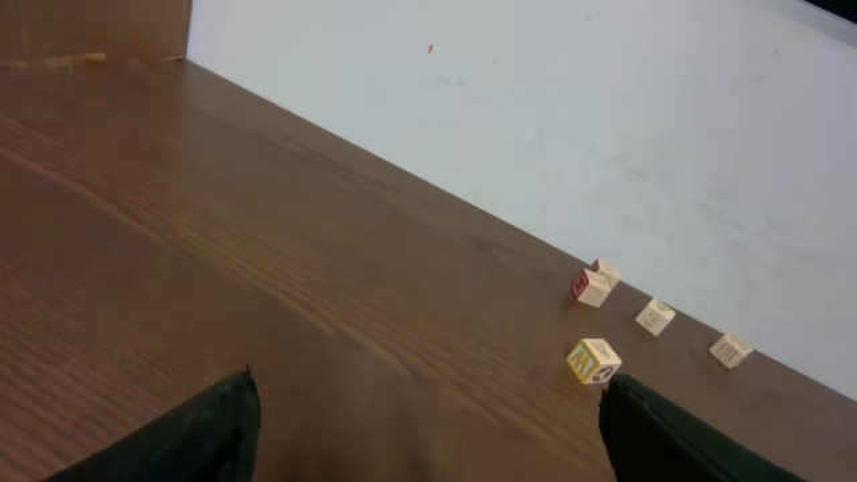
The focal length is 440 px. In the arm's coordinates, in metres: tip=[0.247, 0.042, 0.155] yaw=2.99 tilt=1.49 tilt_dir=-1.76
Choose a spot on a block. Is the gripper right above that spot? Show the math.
Block: pixel (593, 360)
Going straight down, the gripper lands: below the picture
Error right in the picture ≈ 0.219 m
Error up in the picture ≈ 0.217 m
Picture right, in the arm's axes = (cos(yaw), sin(yaw)) = (cos(2.99), sin(2.99)) = (-0.989, 0.151)
Picture up, in the arm's axes = (-sin(yaw), cos(yaw)) = (-0.151, -0.989)
Move = error right × picture right + error up × picture up = 0.219 × (-0.989, 0.151) + 0.217 × (-0.151, -0.989) = (-0.249, -0.182) m
New position = tip + move = (0.247, 0.042) + (-0.249, -0.182) = (-0.002, -0.140) m
Length of the move = √((-0.249)² + (-0.182)²) = 0.308 m
Lined up (within 0.02 m)? 0.308 ≥ 0.02, so no
